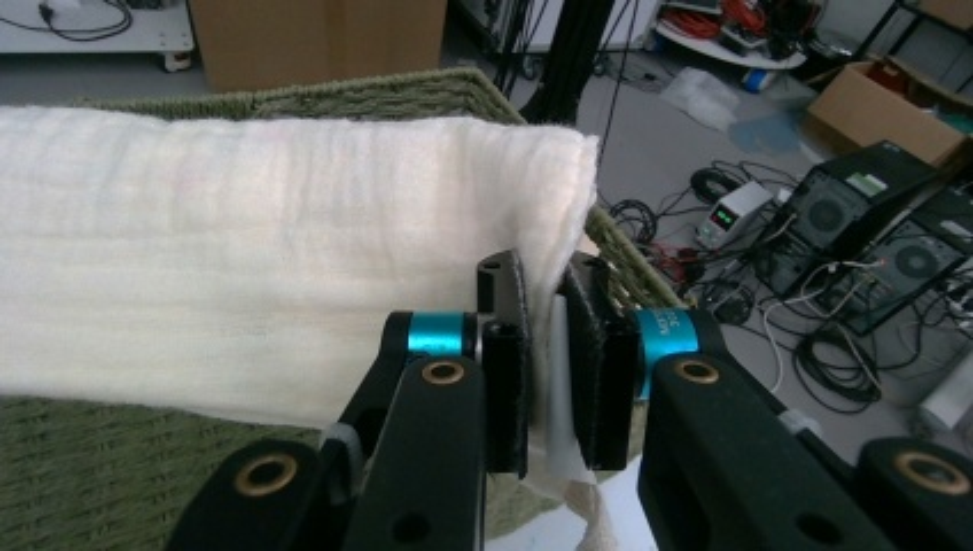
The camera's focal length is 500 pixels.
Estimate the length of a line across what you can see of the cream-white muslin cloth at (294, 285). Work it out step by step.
Actual size ≈ 9.0 cm
Edge pixels: (291, 423), (298, 120)
Size in the image = √((298 - 291)² + (423 - 120)²) = 303 px
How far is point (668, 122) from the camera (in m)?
2.035
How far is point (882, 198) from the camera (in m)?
1.187
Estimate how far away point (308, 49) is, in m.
1.539
